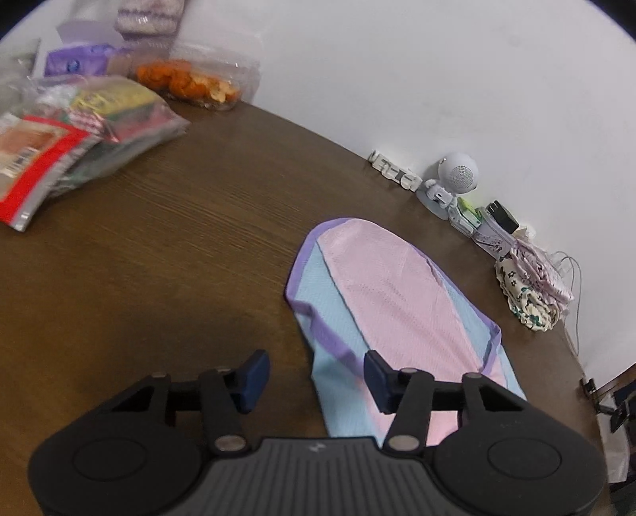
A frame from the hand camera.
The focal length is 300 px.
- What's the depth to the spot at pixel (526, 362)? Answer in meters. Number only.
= 0.355
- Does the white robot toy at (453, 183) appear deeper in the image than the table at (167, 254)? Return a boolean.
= true
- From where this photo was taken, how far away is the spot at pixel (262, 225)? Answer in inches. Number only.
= 10.3
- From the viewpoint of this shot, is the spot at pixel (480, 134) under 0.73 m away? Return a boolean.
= true
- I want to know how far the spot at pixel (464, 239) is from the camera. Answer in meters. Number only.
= 0.523
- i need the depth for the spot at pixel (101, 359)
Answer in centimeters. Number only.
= 12.7
